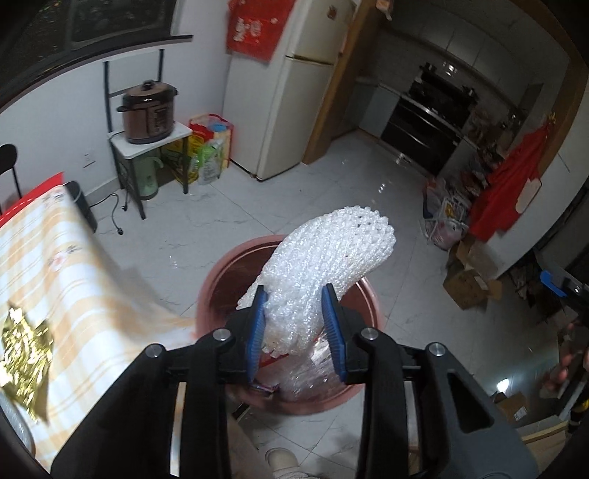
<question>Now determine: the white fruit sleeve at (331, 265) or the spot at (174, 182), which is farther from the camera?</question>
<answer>the spot at (174, 182)</answer>
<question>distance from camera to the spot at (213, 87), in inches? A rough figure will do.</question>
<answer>50 in</answer>
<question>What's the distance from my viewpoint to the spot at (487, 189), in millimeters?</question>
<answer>1193 mm</answer>
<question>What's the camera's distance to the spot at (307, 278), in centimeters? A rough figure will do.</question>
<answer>12 cm</answer>
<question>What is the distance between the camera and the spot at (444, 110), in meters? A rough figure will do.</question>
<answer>2.20 m</answer>
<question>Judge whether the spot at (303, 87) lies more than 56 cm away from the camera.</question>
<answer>yes</answer>
